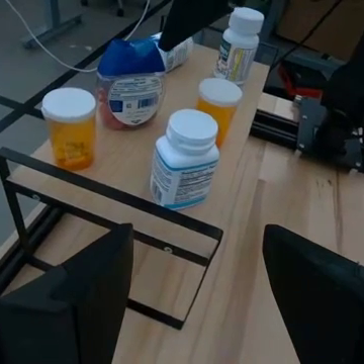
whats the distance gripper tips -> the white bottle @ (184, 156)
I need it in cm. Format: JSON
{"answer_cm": 15.3}
